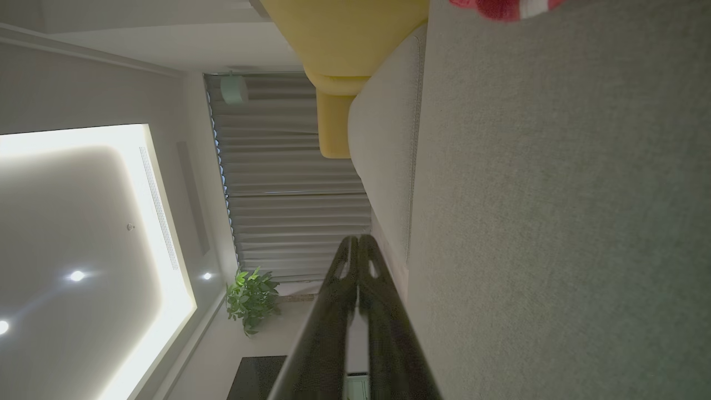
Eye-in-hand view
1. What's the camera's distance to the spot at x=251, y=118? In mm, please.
3468 millimetres
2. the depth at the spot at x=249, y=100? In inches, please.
133.7 inches
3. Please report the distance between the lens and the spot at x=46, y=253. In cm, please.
156.9 centimetres
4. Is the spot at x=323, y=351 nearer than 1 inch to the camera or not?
no
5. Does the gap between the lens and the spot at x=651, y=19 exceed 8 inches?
no
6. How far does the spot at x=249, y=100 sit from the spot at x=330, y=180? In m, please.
1.408 metres
